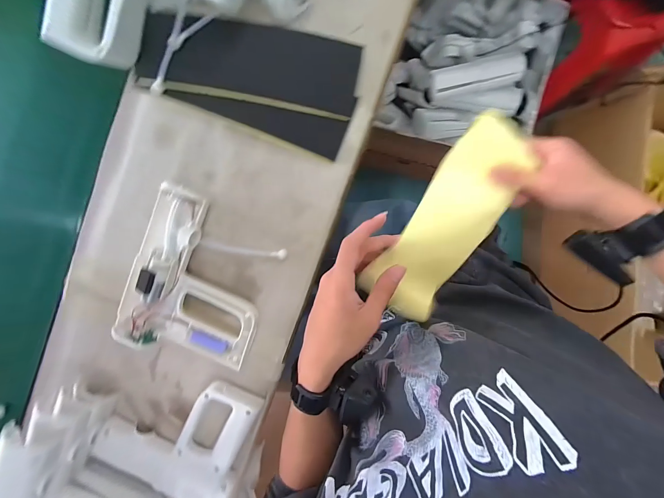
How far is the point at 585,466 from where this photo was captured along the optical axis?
0.485ft

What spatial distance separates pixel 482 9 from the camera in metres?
0.76

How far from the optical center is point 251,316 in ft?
1.31

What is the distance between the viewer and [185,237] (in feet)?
1.27

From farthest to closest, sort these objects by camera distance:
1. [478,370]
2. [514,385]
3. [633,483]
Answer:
1. [478,370]
2. [514,385]
3. [633,483]

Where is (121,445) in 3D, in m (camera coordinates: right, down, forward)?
(-0.301, 0.281, 0.423)

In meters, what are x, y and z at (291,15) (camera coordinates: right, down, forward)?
(-0.051, -0.293, 0.372)

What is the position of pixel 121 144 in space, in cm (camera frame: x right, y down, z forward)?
(-29.4, -14.6, 41.4)

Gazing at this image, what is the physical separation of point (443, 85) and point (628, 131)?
1.409 ft

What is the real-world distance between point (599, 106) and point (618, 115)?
0.190 feet

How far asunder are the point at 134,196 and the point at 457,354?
0.46 metres

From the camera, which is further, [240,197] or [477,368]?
[240,197]

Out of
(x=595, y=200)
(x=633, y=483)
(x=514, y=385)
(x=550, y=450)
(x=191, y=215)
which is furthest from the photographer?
(x=191, y=215)

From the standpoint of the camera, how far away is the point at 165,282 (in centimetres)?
40.1

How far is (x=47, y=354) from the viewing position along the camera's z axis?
1.509ft

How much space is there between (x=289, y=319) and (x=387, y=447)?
0.667 feet

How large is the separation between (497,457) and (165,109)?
50.5 cm

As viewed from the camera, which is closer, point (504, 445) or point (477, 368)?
point (504, 445)

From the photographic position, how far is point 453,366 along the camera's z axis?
0.26 meters

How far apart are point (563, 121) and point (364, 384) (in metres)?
0.93

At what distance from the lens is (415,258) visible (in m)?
0.35

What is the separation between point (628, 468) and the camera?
0.14 metres
